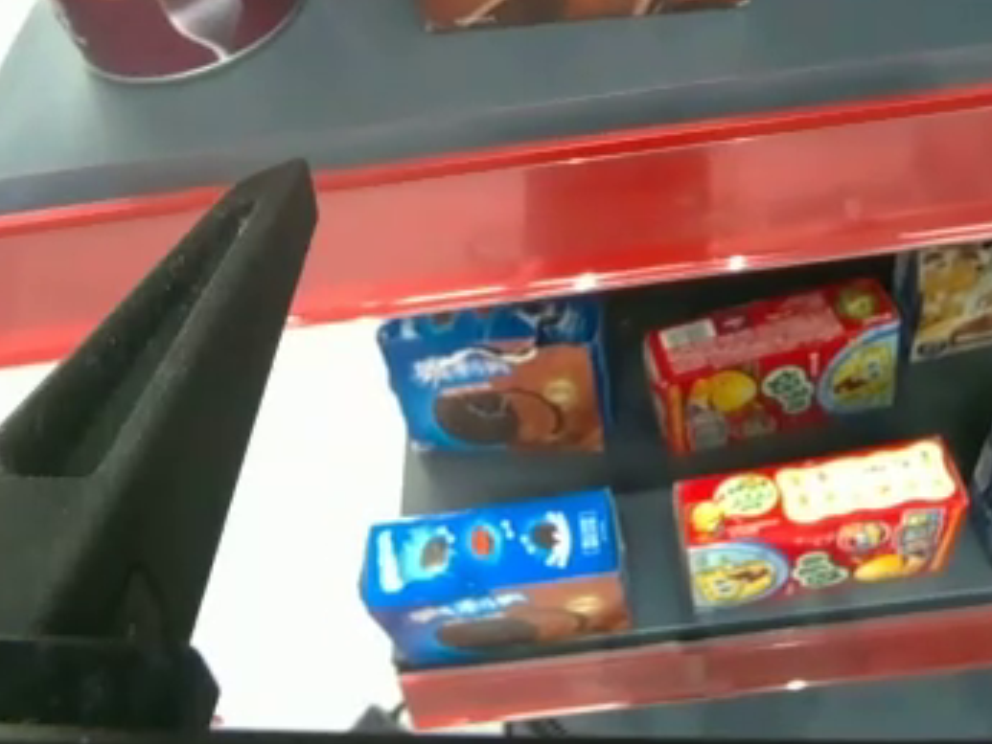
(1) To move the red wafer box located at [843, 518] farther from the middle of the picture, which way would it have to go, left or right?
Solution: right
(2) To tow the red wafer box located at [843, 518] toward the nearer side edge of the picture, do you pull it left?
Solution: no
